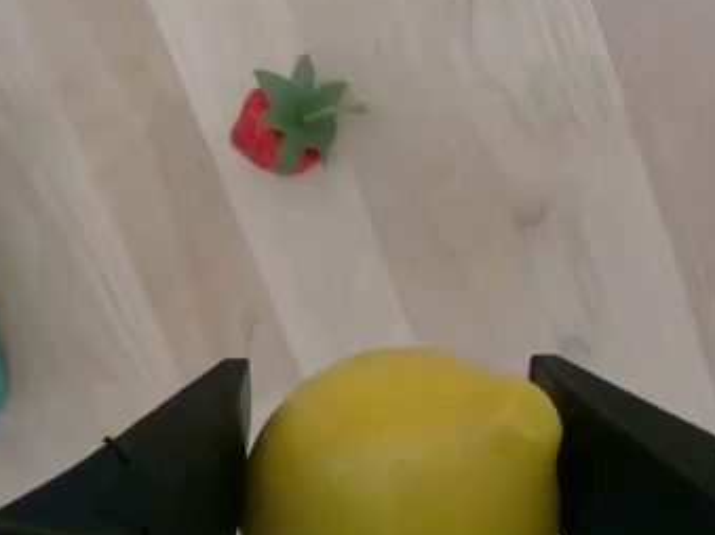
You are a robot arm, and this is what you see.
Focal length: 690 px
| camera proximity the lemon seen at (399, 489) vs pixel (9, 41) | lemon seen at (399, 489) |
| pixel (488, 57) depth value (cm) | 23.0 |
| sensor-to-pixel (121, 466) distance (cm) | 6.7 |
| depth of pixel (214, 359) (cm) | 26.4 |
